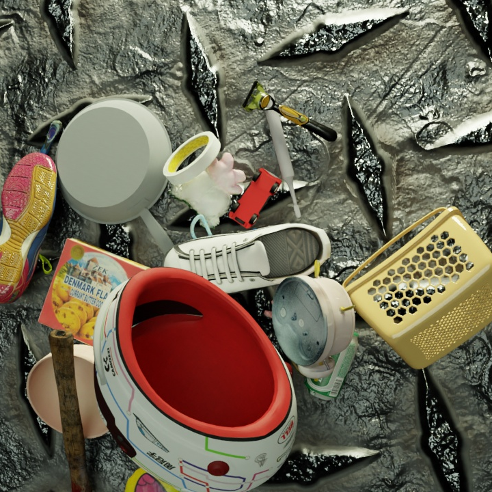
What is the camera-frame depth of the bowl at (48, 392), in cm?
95.4
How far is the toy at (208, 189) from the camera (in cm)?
93.4
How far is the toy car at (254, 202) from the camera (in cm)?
92.4
